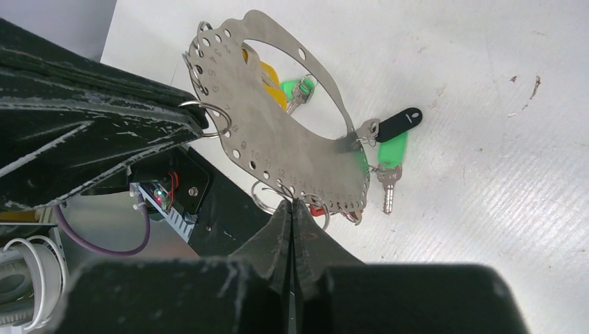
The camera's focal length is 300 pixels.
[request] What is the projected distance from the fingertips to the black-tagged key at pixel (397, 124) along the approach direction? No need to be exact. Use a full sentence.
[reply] The remaining forward travel before the fingers are even with the black-tagged key at pixel (397, 124) is 13 cm.
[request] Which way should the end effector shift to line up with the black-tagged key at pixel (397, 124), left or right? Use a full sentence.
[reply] In this image, the black-tagged key at pixel (397, 124) sits on the gripper's right.
